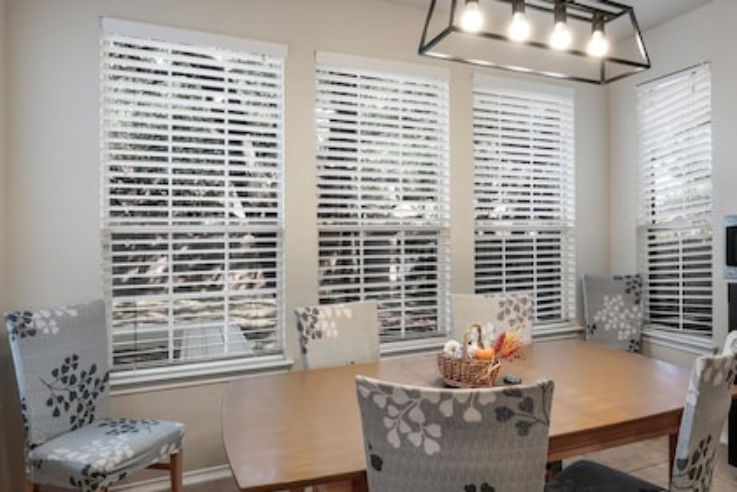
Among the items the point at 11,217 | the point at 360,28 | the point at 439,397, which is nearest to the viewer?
the point at 439,397

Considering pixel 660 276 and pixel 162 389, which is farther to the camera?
pixel 660 276

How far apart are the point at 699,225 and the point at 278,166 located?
286 cm

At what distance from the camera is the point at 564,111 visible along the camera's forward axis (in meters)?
4.01

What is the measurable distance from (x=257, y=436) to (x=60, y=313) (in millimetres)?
1515

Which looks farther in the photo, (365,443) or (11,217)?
(11,217)

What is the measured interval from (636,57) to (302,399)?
11.8 feet

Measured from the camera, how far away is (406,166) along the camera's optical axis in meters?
3.52

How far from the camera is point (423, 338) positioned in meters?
3.59

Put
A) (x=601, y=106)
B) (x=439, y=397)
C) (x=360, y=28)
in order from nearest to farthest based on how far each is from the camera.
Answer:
(x=439, y=397) < (x=360, y=28) < (x=601, y=106)

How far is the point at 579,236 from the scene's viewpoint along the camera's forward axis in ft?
13.2

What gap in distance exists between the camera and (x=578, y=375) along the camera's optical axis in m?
2.10

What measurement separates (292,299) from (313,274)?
196 mm

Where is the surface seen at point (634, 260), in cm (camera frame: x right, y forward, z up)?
(209, 387, -12)

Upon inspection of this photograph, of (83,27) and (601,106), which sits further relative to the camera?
(601,106)

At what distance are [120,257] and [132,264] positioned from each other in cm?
7

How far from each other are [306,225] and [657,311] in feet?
8.81

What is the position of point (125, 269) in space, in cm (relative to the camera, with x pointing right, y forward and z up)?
(-130, 300, -13)

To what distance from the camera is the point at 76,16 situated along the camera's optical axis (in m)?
2.88

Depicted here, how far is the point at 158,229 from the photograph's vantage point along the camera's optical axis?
9.91 feet

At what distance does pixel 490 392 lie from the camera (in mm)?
1155

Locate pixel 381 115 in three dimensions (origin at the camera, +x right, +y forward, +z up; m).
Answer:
(0.10, 3.45, 0.87)

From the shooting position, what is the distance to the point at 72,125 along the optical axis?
114 inches
